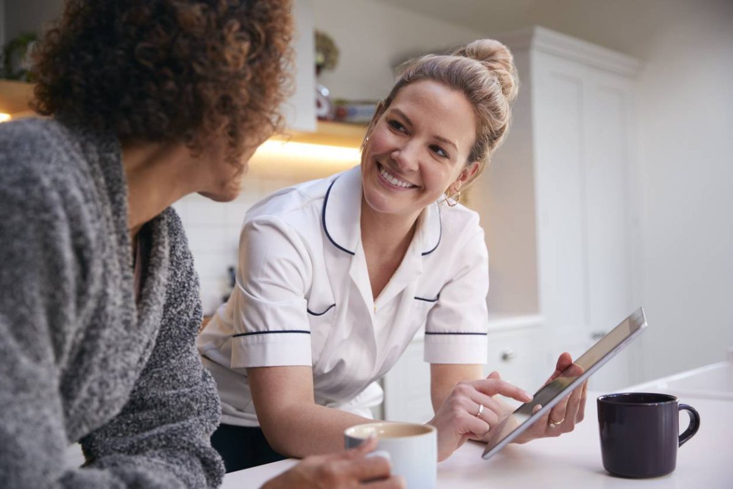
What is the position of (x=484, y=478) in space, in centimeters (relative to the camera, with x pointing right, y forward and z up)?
(15, 98, -30)

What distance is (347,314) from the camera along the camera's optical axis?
1.44m

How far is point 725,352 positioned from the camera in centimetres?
402

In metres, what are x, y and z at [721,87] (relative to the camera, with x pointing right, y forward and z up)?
(1.89, 4.05, 0.84)

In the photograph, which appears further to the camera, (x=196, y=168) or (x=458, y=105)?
(x=458, y=105)

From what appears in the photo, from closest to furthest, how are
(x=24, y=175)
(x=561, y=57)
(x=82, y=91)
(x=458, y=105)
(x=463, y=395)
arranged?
(x=24, y=175), (x=82, y=91), (x=463, y=395), (x=458, y=105), (x=561, y=57)

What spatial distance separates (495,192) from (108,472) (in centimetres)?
321

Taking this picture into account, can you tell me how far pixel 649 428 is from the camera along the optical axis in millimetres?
941

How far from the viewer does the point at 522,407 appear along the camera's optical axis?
1.06m

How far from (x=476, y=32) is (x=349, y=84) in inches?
45.2

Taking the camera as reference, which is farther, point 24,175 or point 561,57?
point 561,57

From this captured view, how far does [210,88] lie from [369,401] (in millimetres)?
1062

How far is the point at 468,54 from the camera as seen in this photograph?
1.54m

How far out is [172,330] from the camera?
1.00 meters

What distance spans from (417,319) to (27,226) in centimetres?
101

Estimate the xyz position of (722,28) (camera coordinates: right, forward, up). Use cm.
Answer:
(189, 404, 114)

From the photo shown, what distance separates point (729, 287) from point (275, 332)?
11.5 feet

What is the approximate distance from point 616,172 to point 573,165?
444mm

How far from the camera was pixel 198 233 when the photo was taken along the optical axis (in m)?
3.14

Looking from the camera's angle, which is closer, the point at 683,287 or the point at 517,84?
the point at 517,84

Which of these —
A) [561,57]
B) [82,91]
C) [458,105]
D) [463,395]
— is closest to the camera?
[82,91]

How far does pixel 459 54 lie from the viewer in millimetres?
1558

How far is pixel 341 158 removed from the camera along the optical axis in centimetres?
363
